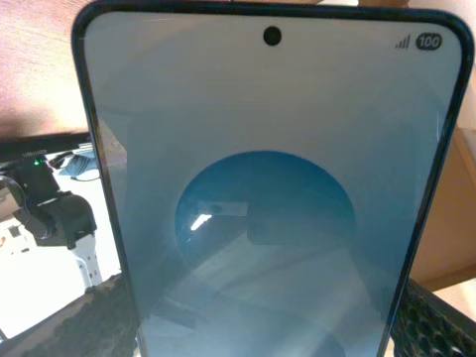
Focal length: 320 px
For a student exercise: find the displacement, in the gripper frame, from the fingertips to the phone at (273, 109). Roughly is fine.
Answer: right 0 in, up 2 in, back 0 in
